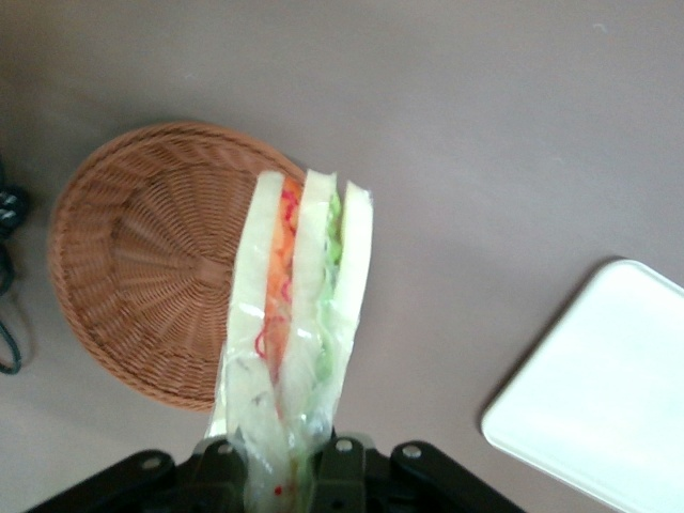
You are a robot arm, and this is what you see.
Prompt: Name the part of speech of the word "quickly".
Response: An adverb

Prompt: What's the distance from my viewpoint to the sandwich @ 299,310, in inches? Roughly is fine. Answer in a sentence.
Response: In camera coordinates, the sandwich @ 299,310 has a depth of 5 inches.

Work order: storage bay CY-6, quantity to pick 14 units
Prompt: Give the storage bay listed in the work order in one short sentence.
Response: The storage bay is CY-6.

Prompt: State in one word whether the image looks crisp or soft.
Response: Soft

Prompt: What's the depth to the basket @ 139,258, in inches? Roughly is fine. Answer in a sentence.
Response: The z-distance from the camera to the basket @ 139,258 is 17 inches.

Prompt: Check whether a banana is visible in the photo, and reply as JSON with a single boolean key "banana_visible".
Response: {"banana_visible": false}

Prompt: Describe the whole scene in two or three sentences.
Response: A sandwich in clear plastic wrapping is at the black gripper at the bottom of the view, overlapping a round brown wicker basket. A white, rounded-corner tray-like object is partly visible on the right, and part of a black cable-like item is at the left edge. Everything is seen against a plain greyish surface.

